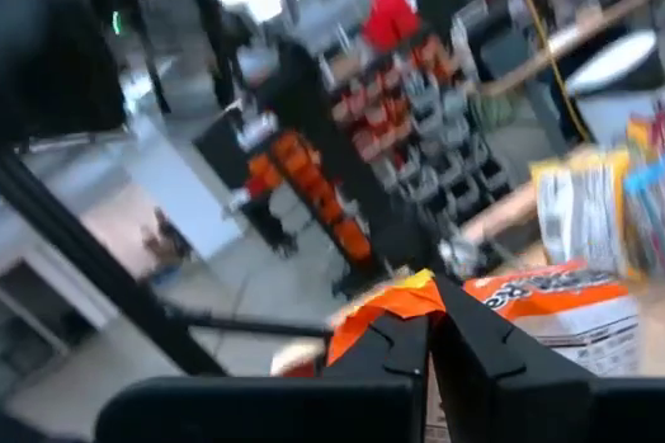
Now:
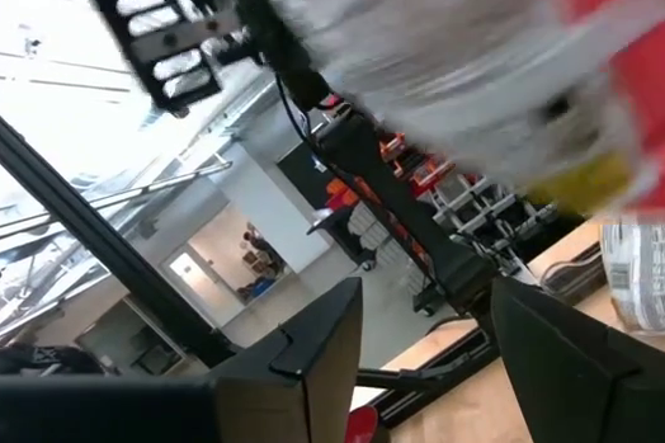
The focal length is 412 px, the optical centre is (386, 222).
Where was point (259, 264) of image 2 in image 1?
[162, 249]
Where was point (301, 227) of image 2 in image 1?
[212, 211]
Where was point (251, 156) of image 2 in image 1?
[161, 132]
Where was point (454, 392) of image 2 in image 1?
hidden
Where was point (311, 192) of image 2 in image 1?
[227, 174]
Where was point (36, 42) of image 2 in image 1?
out of view
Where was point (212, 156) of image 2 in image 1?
hidden
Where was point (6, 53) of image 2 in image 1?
out of view
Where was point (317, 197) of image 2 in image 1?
[234, 180]
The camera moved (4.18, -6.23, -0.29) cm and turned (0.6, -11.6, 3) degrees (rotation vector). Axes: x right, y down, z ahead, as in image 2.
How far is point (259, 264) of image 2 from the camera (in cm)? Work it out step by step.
Match in image 1: (162, 249)
Lens distortion: small
With the camera's turn undone = (162, 249) rotated by (-0.6, 11.6, -3) degrees = (262, 260)
Shift in y = 260 - 264 = -4 px, too small to triangulate
Depth by eye ≈ 492.1 cm
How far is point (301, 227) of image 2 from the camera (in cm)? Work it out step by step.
Match in image 1: (212, 211)
Lens distortion: small
With the camera's turn undone = (212, 211) rotated by (-0.6, 11.6, -3) degrees = (303, 222)
Shift in y = 222 - 227 = -5 px, too small to triangulate
Depth by eye ≈ 490.0 cm
